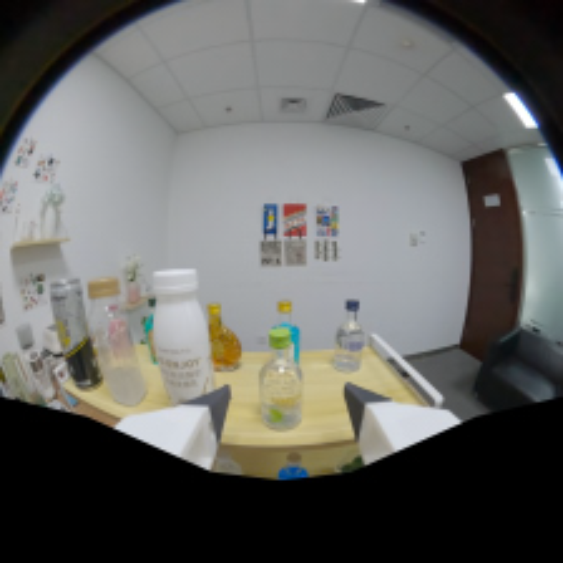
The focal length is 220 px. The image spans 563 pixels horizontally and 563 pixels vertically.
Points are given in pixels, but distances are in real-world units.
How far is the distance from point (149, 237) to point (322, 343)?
6.119 feet

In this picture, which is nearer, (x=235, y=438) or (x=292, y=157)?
(x=235, y=438)

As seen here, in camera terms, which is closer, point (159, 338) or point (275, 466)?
point (159, 338)

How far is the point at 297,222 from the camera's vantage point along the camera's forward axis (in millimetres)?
1915

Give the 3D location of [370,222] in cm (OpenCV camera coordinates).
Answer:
(85.0, -58.0, 192.6)

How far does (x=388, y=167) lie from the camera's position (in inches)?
72.79

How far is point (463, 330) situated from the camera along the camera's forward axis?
2100mm

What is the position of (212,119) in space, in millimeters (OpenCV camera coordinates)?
(-679, -1608, 1618)

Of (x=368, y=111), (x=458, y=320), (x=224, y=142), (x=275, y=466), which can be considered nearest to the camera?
(x=275, y=466)

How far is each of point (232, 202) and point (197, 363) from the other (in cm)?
192.9

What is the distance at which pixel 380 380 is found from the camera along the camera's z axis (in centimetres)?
24.4

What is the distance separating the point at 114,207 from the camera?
3.503 feet

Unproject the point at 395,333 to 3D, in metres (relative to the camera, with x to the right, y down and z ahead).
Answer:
(1.222, 0.536, 2.088)

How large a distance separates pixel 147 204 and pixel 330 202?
1.62 m

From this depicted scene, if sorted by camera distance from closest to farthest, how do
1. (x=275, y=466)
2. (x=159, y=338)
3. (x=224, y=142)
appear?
(x=159, y=338) < (x=275, y=466) < (x=224, y=142)

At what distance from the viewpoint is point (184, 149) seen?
1786 millimetres

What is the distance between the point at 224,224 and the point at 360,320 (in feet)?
5.19

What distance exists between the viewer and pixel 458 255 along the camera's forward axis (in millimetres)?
1991

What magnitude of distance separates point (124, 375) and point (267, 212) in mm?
1875

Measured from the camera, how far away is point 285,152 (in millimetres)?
1823

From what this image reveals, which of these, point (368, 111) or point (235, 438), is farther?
point (368, 111)

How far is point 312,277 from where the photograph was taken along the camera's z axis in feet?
6.50

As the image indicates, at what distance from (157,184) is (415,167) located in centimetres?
266.1
